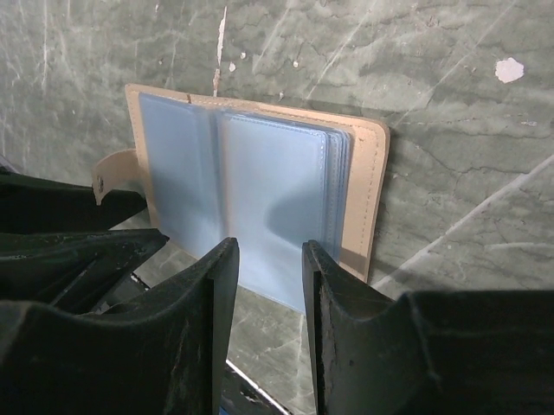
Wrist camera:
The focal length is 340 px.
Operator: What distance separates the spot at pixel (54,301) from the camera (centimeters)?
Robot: About 17 centimeters.
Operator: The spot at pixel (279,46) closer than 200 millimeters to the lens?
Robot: Yep.
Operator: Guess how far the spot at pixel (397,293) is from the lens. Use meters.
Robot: About 0.15 meters.
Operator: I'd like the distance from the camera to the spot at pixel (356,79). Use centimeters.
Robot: About 13 centimeters.
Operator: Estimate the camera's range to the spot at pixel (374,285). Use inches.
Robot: About 6 inches.
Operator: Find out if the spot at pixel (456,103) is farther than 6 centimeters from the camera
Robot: Yep.
